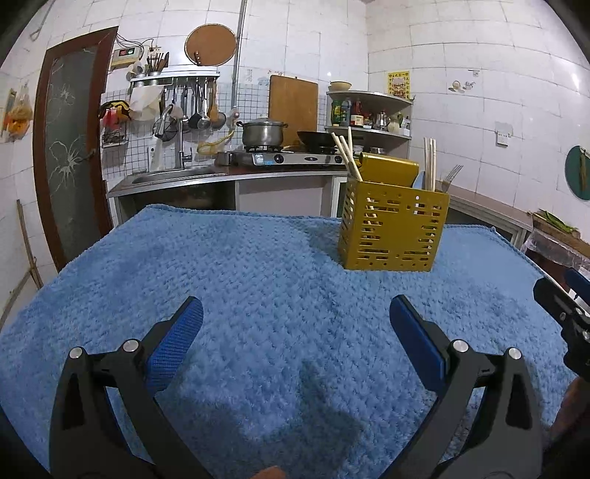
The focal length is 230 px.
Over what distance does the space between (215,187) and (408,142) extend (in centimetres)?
160.0

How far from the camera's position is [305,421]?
0.12 meters

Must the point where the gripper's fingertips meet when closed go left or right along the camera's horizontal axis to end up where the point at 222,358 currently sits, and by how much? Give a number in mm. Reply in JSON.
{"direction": "left", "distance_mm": 64}

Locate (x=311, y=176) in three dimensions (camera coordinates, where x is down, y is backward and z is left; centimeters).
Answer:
(-34.1, -129.1, -9.6)

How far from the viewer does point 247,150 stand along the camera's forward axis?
1254 mm

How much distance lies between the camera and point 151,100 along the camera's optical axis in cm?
95.1

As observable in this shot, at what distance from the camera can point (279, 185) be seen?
3.947ft

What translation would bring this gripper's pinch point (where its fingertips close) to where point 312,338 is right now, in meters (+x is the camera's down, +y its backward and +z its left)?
(0.065, -0.074, -0.017)

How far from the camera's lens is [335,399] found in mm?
143

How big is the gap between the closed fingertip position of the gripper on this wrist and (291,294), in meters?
0.14

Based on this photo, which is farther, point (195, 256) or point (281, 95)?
point (281, 95)

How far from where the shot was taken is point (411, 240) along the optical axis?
303 mm

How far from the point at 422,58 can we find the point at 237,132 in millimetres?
1691

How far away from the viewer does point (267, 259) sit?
1.104 feet

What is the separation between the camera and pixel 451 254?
1.247ft

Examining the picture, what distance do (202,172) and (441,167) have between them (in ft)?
5.56

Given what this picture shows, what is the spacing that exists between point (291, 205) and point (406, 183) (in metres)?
0.98

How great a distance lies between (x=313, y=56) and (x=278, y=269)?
1.95 m

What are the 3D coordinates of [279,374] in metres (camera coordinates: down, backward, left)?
(0.117, -0.165, 0.012)

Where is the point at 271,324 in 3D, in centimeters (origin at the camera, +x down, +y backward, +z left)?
(9.1, -21.8, 2.4)

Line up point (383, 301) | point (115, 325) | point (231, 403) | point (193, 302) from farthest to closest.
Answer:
1. point (383, 301)
2. point (115, 325)
3. point (231, 403)
4. point (193, 302)

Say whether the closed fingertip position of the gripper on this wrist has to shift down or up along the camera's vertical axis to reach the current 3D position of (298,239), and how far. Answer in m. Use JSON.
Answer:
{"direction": "up", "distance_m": 0.027}

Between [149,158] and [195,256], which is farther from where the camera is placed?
[149,158]

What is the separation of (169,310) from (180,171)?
3.797ft

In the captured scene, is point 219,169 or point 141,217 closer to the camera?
point 141,217

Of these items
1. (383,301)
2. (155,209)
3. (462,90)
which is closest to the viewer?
(383,301)

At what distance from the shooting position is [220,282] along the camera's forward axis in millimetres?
276
